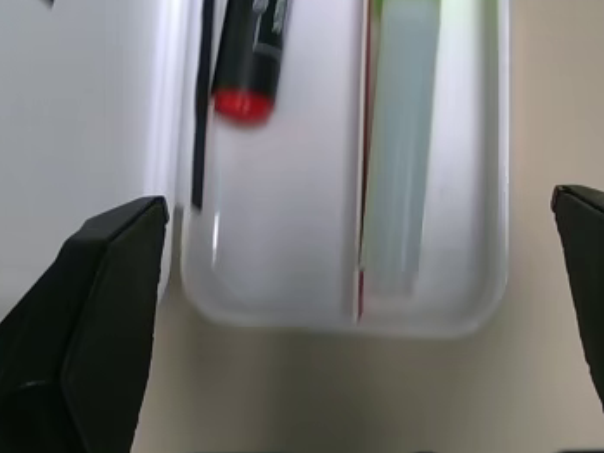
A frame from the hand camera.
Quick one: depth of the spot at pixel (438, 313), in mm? 178 millimeters.
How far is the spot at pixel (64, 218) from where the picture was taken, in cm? 15.6 centimeters.
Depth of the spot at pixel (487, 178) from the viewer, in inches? 7.1 inches.
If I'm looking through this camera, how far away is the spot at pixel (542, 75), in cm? 18.3 centimeters.
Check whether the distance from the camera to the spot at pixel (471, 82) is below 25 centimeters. Yes.
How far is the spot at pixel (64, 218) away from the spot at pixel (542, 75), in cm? 12.8 centimeters.
